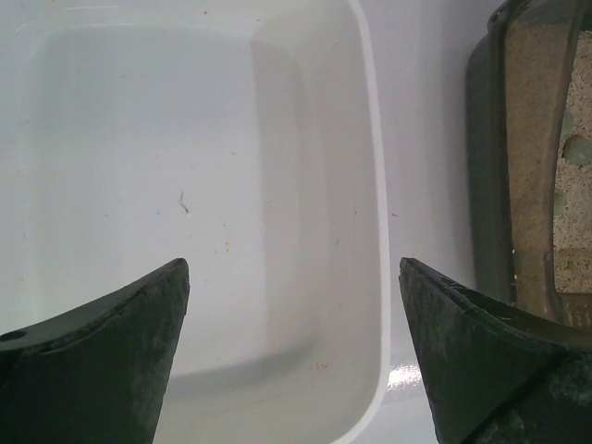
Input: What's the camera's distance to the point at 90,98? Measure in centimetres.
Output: 28.0 centimetres
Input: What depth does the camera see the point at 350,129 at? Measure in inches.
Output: 11.2 inches
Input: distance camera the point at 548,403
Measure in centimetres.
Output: 6.3 centimetres
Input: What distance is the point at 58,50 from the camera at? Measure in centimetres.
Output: 27.6 centimetres
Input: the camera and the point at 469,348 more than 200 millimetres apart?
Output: No
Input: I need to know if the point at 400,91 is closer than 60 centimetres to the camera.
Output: Yes
